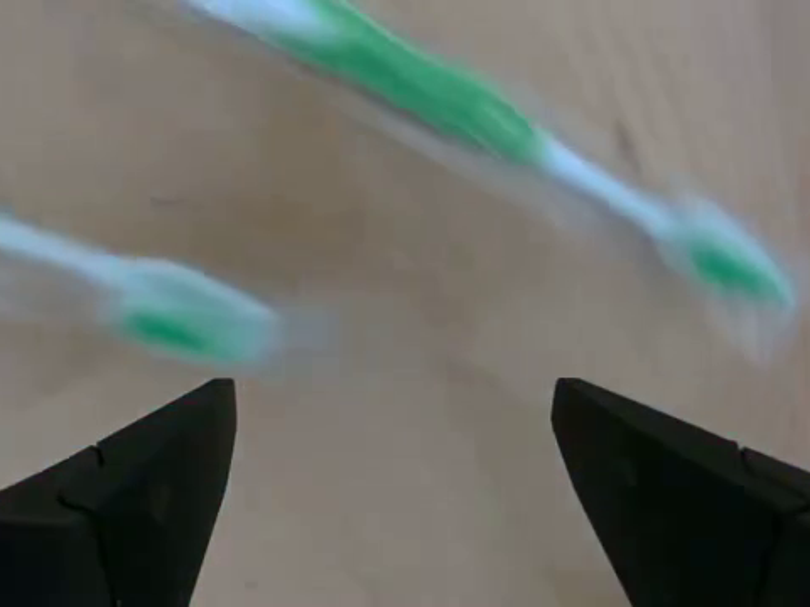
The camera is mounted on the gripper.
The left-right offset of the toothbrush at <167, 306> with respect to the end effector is 0.05 m left.
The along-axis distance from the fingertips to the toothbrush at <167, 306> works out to 0.02 m.
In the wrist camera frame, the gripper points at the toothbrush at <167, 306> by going up.
